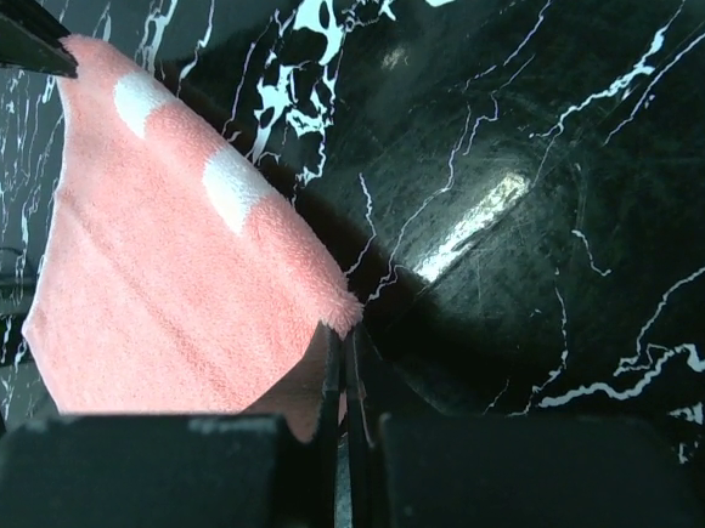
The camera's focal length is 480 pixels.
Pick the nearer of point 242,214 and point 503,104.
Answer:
Point 503,104, it seems.
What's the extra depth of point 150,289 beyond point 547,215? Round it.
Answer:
It's 11 cm deeper.
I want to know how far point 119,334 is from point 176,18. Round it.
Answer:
They're about 16 cm apart.
